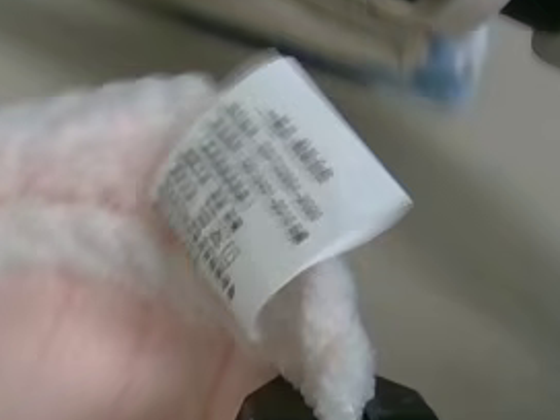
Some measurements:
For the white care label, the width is 2 cm.
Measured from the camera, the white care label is 9 cm away.
